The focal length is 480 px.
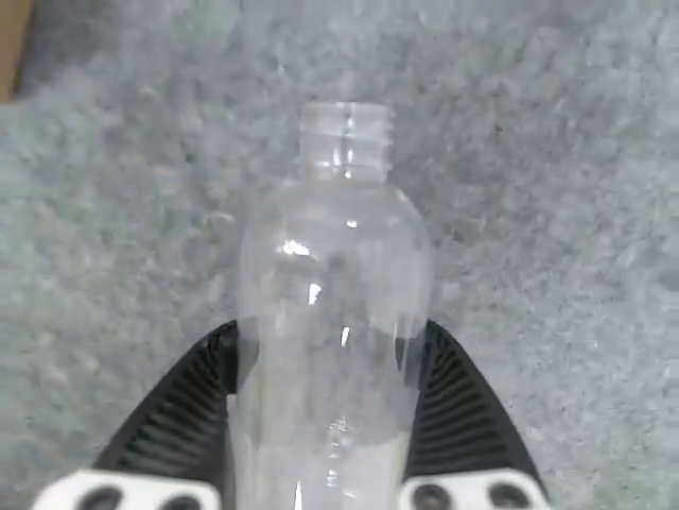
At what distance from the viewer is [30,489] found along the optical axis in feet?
0.59

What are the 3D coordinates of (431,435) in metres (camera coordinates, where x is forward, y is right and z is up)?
(0.094, 0.016, -0.035)

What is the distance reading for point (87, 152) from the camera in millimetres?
153

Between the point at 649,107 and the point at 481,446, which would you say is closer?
the point at 481,446

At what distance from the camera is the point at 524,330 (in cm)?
19.7

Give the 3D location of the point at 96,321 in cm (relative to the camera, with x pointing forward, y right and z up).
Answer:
(16.7, -8.8, -2.3)

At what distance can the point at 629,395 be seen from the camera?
0.713ft

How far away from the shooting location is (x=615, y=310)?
0.674ft

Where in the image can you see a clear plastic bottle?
[334, 308]

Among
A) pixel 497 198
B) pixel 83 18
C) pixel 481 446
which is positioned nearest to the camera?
pixel 481 446

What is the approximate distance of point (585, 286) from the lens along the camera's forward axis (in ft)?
0.65

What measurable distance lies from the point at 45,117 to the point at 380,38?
0.359 ft

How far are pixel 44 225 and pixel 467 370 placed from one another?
139 millimetres

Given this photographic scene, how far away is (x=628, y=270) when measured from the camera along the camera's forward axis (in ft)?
0.66

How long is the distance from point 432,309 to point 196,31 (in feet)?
0.42

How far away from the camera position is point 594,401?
0.21 meters

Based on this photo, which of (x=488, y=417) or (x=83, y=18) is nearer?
(x=488, y=417)

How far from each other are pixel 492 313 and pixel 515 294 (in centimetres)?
1.2
